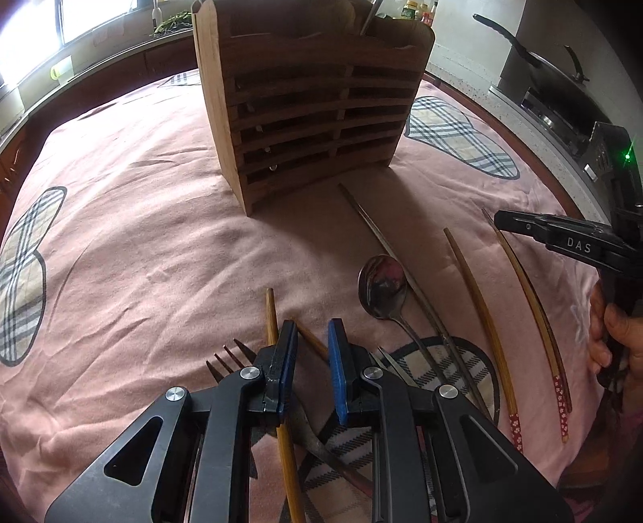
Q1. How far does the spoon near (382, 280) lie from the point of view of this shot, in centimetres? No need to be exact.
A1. 13 cm.

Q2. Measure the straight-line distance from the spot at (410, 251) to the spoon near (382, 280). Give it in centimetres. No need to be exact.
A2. 5 cm.

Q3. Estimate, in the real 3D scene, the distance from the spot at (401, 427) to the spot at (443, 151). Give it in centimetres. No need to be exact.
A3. 29 cm.

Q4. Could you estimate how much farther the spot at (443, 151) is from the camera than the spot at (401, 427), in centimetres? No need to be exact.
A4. 19 cm.

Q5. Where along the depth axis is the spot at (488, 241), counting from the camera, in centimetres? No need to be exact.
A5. 17 cm.

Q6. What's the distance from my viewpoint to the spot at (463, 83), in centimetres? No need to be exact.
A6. 34 cm.

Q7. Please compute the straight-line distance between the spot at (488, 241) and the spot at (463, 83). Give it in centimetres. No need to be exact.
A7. 43 cm.

